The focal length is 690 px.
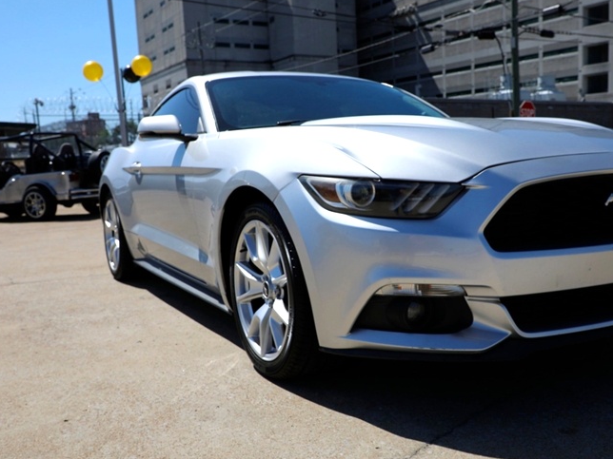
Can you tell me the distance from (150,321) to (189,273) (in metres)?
0.59

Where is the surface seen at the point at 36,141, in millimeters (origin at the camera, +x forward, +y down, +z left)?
(13441, -1653, 5059)

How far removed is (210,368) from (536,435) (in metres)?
1.63

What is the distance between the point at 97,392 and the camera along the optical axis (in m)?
3.13

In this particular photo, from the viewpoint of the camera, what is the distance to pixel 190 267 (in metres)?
3.89

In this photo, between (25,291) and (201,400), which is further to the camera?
(25,291)

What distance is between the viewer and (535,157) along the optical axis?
2538mm

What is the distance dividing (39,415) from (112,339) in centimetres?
111

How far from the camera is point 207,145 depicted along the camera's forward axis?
3.65 m

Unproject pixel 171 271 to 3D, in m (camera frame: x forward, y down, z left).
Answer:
(4.32, 0.26, 0.83)

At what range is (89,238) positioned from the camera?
950cm

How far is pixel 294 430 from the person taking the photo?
8.46ft

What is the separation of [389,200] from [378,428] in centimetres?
86

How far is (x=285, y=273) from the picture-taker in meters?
2.87

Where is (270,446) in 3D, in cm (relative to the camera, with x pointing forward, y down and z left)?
(246, 78, 13)

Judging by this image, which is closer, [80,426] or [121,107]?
[80,426]

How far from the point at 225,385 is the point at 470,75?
240 ft

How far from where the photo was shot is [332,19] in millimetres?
78161

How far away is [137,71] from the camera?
2114 centimetres

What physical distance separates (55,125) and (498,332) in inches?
2414

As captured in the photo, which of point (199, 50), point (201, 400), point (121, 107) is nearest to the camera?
point (201, 400)

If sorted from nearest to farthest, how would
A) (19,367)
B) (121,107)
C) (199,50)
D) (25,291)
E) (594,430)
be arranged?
(594,430) < (19,367) < (25,291) < (121,107) < (199,50)

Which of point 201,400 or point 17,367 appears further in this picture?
point 17,367
